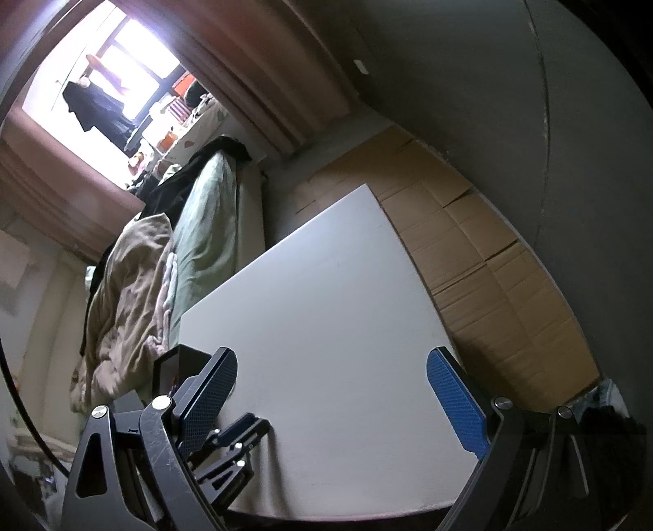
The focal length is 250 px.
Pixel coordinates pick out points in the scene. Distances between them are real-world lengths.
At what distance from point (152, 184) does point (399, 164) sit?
1665 mm

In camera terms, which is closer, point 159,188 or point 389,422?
point 389,422

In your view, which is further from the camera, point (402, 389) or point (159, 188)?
point (159, 188)

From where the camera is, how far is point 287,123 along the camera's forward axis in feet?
4.196

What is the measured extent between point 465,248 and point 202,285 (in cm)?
72.0

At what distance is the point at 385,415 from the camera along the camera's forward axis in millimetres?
182

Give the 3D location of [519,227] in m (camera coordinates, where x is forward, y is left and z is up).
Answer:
(0.538, -0.523, 0.147)

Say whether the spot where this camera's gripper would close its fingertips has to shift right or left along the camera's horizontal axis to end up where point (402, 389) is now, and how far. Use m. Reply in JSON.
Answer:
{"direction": "right", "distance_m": 0.057}

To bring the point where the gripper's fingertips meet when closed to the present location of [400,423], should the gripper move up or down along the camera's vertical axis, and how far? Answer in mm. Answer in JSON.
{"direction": "down", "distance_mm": 76}

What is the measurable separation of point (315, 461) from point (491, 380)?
1.582ft

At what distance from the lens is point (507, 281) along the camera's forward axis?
21.17 inches

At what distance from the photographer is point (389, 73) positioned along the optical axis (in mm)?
673

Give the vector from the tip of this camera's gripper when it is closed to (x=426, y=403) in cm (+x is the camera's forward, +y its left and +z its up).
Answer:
(3.8, -7.4, -5.8)

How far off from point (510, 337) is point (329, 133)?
1.462m

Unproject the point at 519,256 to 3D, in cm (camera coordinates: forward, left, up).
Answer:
(53.8, -51.4, 6.6)

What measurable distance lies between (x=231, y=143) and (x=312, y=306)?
1.207 metres

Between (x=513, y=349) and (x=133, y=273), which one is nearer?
(x=513, y=349)

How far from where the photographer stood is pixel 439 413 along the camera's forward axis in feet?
0.518

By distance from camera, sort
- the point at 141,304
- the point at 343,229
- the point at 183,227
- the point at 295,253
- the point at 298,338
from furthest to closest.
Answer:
the point at 183,227
the point at 141,304
the point at 295,253
the point at 343,229
the point at 298,338

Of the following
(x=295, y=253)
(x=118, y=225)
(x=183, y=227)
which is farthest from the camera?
(x=118, y=225)

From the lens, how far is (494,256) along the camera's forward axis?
584 millimetres

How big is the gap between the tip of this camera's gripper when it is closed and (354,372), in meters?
0.100

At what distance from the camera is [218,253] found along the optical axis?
2.328 ft

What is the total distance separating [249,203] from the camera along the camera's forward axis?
1.071 metres

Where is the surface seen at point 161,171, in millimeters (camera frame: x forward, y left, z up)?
(1357, 1189, 774)

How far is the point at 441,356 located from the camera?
0.316ft

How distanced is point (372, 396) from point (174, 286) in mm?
565
